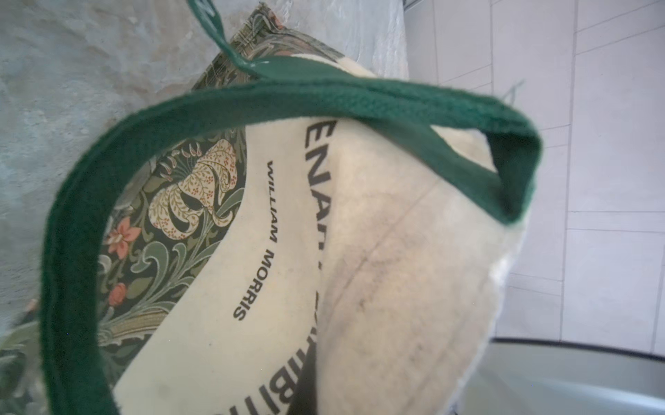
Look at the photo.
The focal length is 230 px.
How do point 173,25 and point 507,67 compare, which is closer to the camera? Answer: Looks like point 173,25.
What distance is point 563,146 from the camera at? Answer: Approximately 18.4 inches.
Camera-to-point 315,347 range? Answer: Depth: 2.9 inches.
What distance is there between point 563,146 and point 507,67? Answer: Roughly 7.6 inches in a straight line.
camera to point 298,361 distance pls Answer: The depth is 3.1 inches.
